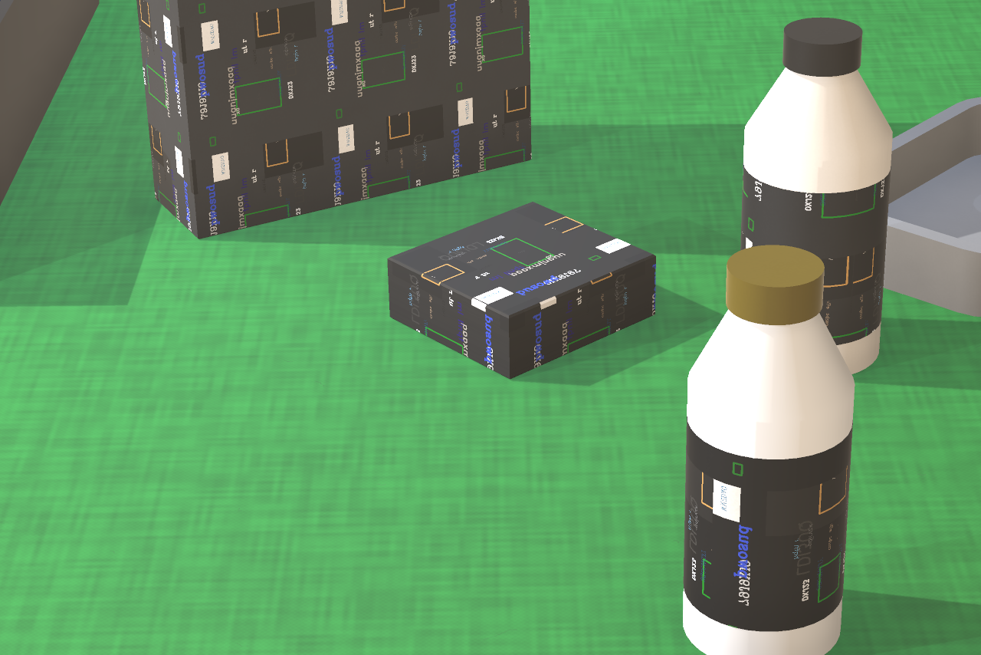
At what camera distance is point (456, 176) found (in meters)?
1.116

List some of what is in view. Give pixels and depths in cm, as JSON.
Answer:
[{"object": "bottle", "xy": [824, 177], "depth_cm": 89.2}]

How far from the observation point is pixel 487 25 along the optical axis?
1091mm

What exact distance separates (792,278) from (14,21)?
1.799 feet

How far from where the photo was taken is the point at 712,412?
0.725 metres

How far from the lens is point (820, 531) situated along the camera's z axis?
0.740 m

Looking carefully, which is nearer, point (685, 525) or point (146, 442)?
point (685, 525)

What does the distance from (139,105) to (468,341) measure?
33.4 cm

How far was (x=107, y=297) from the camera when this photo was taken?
1011 mm

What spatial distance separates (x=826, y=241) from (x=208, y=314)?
0.877 ft

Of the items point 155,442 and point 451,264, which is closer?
point 155,442

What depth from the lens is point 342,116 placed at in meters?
1.072

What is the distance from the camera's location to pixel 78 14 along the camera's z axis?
1.291 m

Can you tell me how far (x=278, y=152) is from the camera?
1.063 meters

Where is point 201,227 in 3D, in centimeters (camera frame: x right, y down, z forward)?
(-13.1, -4.5, 105.9)

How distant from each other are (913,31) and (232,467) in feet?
1.845

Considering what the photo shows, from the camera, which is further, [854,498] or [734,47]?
[734,47]

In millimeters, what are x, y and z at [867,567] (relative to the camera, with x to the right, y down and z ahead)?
(131, 83, 811)
